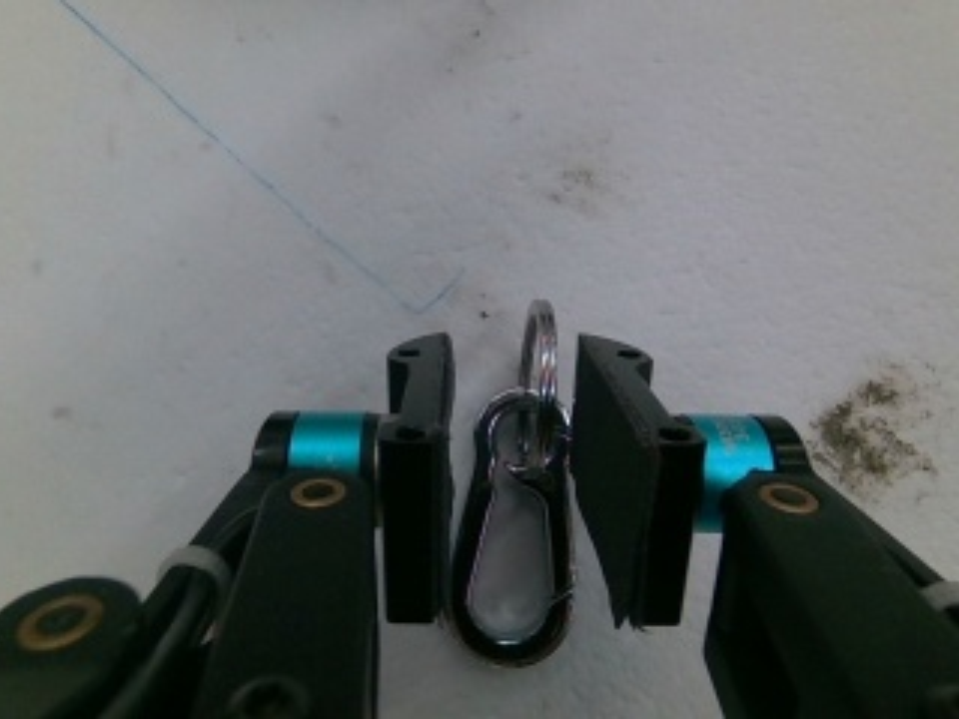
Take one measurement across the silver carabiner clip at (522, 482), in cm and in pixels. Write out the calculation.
Real size ≈ 1.5 cm
Opposite edges: (472, 482), (564, 482)
Size in the image = 564 - 472 = 92 px
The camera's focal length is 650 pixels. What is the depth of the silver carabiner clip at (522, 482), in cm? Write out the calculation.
Depth = focal length · real size / size in the image = 650 · 1.5 / 92 = 10.6 cm
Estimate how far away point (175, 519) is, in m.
0.122
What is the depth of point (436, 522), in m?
0.076
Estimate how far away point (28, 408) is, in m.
0.126
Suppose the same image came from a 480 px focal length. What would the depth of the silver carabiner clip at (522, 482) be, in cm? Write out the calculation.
Depth = focal length · real size / size in the image = 480 · 1.5 / 92 = 7.8 cm
